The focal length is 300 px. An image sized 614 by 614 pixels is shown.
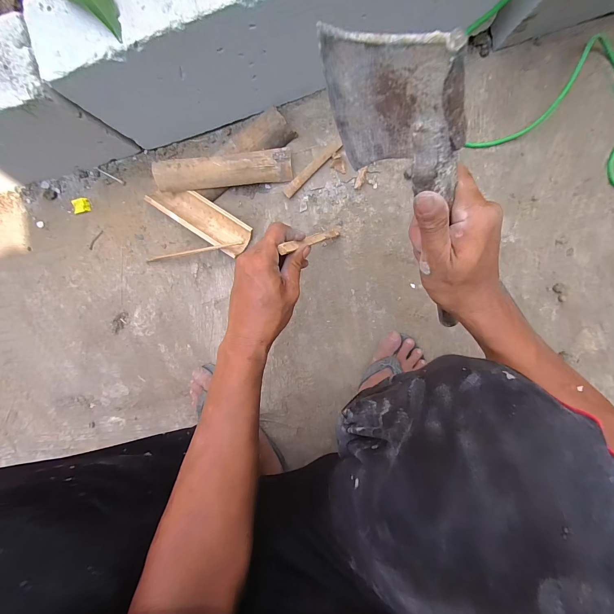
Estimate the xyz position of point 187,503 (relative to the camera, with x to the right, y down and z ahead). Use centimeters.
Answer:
(-10.2, 16.7, 25.4)

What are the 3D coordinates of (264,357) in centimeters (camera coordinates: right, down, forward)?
(-4.6, 5.4, 31.6)

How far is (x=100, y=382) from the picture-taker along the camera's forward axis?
0.630 metres

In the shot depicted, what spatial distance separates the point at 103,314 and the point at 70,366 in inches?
5.34

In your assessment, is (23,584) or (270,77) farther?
(270,77)

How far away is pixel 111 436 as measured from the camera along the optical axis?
25.28 inches

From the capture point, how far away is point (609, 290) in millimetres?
528

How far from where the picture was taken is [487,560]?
110mm

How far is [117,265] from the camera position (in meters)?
0.598

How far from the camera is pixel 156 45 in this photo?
348 mm

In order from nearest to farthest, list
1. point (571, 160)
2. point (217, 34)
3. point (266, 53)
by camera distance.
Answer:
point (217, 34), point (266, 53), point (571, 160)

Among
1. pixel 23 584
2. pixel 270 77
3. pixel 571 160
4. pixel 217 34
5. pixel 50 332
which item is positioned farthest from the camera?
pixel 50 332

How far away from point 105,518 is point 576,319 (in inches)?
29.25

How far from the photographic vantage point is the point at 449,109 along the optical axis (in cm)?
17.8

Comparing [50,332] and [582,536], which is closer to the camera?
[582,536]

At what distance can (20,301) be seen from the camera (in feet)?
2.031

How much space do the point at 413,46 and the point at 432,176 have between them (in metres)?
0.078

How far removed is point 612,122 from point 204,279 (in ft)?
2.452

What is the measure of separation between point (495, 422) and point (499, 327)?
157mm

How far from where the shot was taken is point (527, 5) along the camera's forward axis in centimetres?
40.0

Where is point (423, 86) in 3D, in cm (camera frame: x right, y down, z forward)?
(7.1, -13.5, 18.2)

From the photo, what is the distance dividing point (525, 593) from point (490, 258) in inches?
8.54

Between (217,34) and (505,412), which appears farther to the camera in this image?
(217,34)
